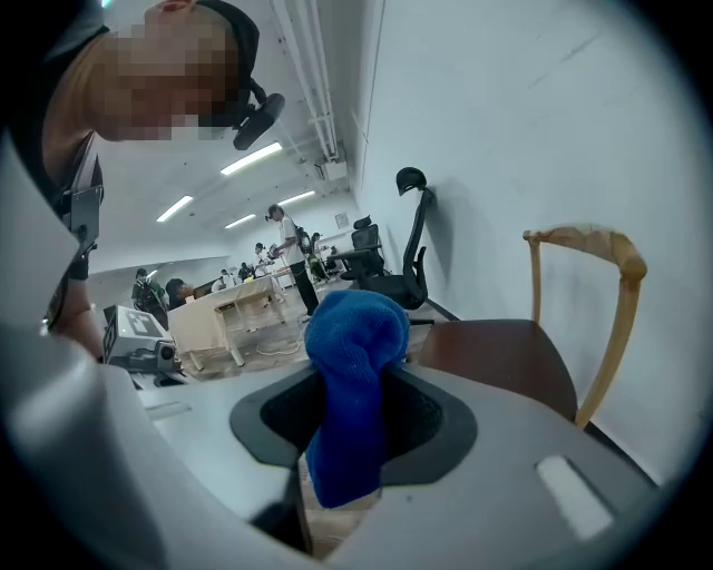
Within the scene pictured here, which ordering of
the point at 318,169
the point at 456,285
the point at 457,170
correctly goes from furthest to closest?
the point at 318,169 → the point at 456,285 → the point at 457,170

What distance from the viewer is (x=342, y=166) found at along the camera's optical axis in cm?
365.3

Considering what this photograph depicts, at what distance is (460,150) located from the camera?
0.586 meters

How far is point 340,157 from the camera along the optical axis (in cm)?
341.6

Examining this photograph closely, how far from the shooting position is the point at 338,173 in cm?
388.3

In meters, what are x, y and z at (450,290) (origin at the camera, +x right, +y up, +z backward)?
(0.677, -0.071, -1.127)

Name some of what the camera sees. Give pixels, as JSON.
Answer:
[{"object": "white wall", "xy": [501, 112]}]

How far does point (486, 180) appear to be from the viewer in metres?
0.526

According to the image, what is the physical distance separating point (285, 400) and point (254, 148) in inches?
176.98

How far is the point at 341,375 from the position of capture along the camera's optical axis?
0.077m

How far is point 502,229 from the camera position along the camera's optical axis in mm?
534

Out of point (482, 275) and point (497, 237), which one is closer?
point (497, 237)

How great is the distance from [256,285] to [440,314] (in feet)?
7.104

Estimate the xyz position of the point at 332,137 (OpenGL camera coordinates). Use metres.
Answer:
(-0.429, 2.502, -2.417)

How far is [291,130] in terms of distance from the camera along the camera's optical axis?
8.673 ft

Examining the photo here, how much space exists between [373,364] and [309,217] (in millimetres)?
5489

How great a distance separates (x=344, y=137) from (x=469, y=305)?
4047 millimetres

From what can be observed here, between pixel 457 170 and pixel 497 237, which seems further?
pixel 457 170
